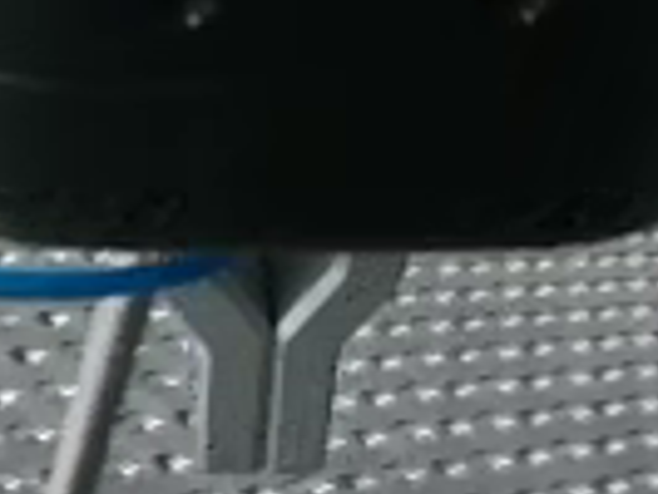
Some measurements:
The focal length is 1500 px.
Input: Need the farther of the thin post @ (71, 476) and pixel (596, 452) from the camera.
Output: pixel (596, 452)
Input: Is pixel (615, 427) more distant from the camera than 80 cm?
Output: nope
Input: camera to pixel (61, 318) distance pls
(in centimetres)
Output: Somewhere near 35.9 cm.
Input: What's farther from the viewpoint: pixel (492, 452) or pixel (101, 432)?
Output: Pixel (492, 452), I'd say.
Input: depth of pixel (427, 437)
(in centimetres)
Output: 37.1 cm from the camera.
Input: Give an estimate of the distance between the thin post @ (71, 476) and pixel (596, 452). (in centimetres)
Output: Around 18.7 cm, point to point.
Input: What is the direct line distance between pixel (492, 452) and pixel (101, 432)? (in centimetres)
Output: It's about 15.8 cm.
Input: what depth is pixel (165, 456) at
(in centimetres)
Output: 32.4 cm.
